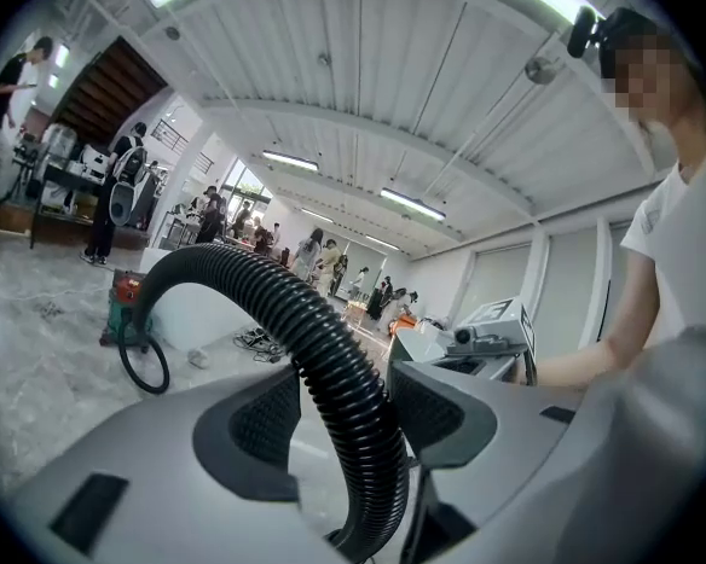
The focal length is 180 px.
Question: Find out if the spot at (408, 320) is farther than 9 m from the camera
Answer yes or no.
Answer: No.

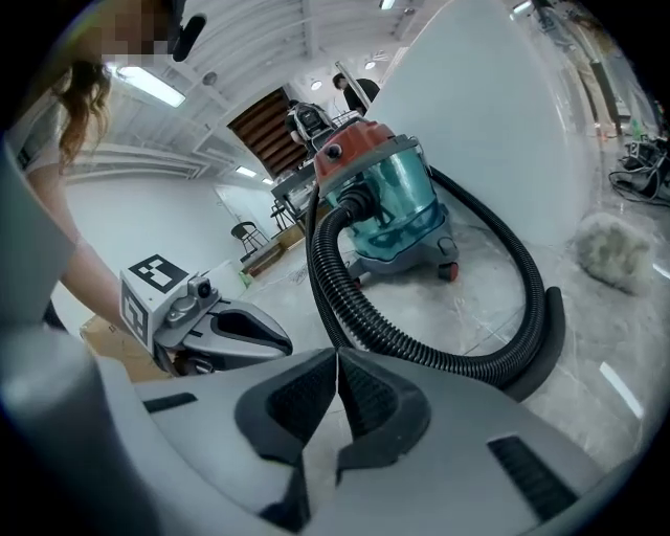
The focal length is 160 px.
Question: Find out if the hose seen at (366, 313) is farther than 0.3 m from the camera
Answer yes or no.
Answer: No.

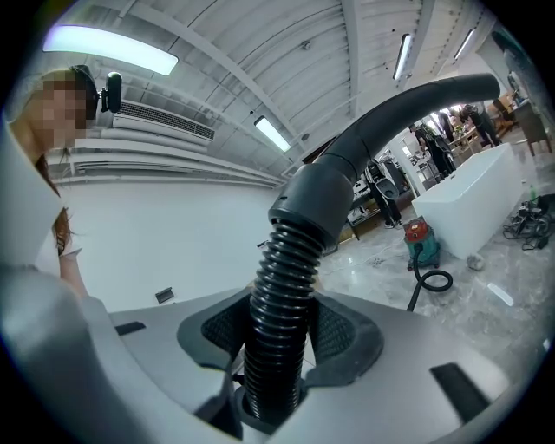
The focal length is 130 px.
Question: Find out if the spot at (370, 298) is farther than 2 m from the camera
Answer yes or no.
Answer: No.

